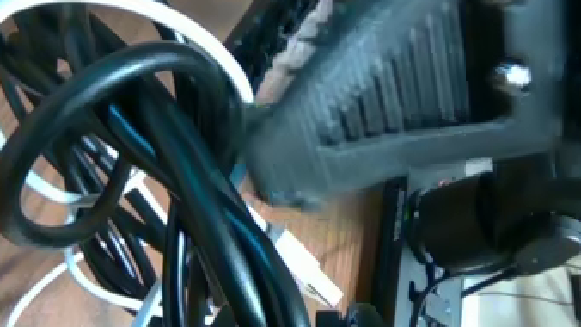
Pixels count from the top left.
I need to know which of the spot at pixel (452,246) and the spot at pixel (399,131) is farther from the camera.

the spot at pixel (452,246)

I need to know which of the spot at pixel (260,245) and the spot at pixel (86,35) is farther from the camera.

the spot at pixel (86,35)

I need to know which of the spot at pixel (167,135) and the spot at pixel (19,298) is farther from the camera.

the spot at pixel (19,298)

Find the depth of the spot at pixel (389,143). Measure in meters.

0.113 meters

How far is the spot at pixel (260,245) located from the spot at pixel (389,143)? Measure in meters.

0.040 meters

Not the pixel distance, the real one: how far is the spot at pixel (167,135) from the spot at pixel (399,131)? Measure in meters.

0.047 meters

